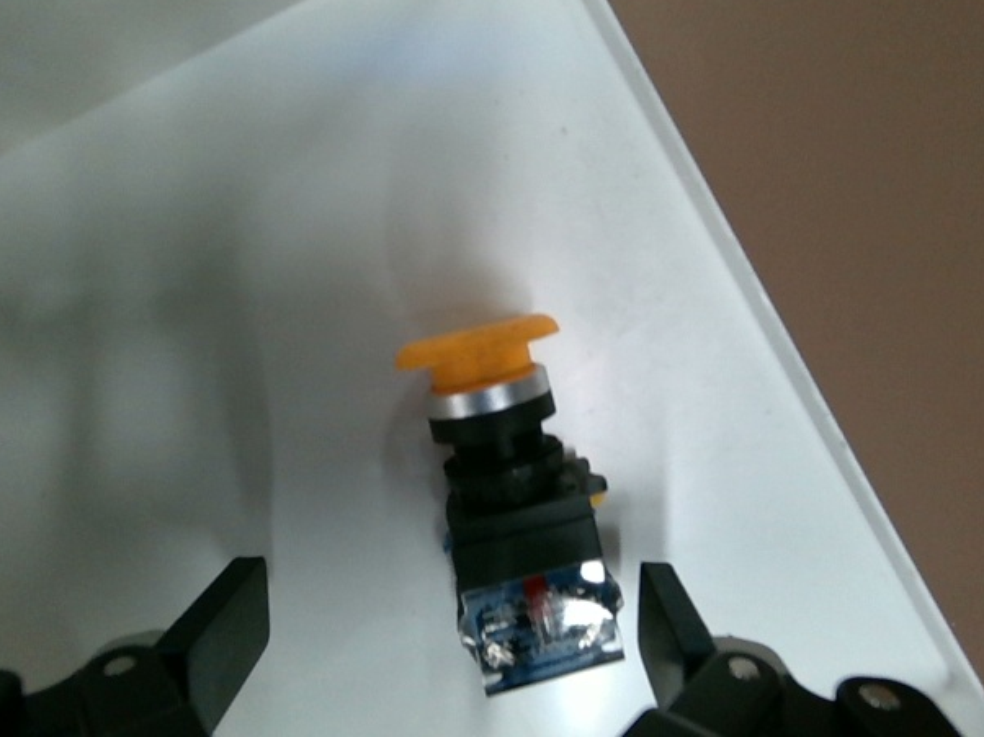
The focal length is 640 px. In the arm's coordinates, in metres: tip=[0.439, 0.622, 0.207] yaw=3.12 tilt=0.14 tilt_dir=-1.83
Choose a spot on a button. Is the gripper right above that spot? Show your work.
Button: pixel (505, 509)
Spot straight below the gripper: (459, 577)
Gap right in the image ≈ 0.012 m
Gap up in the image ≈ 0.022 m
Image right, in the arm's axes = (cos(yaw), sin(yaw)) = (cos(3.12), sin(3.12)) = (-1.000, 0.022)
Image up, in the arm's axes = (-sin(yaw), cos(yaw)) = (-0.022, -1.000)
Move = gap right * image right + gap up * image up = 0.012 * (-1.000, 0.022) + 0.022 * (-0.022, -1.000) = (-0.012, -0.022) m
Goal = tip + move = (0.439, 0.622) + (-0.012, -0.022) = (0.427, 0.600) m
Distance to move = sqrt((-0.012)^2 + (-0.022)^2) = 0.025 m
Lined up (within 0.02 m)? 0.025 >= 0.02, so no
